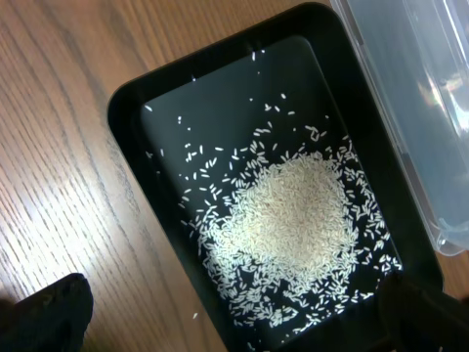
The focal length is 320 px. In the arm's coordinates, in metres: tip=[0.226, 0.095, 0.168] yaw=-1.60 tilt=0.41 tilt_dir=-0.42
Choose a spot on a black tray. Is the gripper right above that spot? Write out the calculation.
Black tray: pixel (305, 67)
Where the gripper would land: (198, 201)
Error right in the image ≈ 0.090 m
Error up in the image ≈ 0.113 m
Image right, in the arm's axes = (cos(yaw), sin(yaw)) = (cos(-1.60), sin(-1.60)) = (-0.029, -1.000)
Image up, in the arm's axes = (-sin(yaw), cos(yaw)) = (1.000, -0.029)
Move = error right * image right + error up * image up = 0.090 * (-0.029, -1.000) + 0.113 * (1.000, -0.029) = (0.110, -0.093) m
New position = tip + move = (0.226, 0.095) + (0.110, -0.093) = (0.336, 0.002) m
Length of the move = sqrt(0.110^2 + (-0.093)^2) = 0.144 m
Lined up (within 0.02 m)? 0.144 >= 0.02, so no
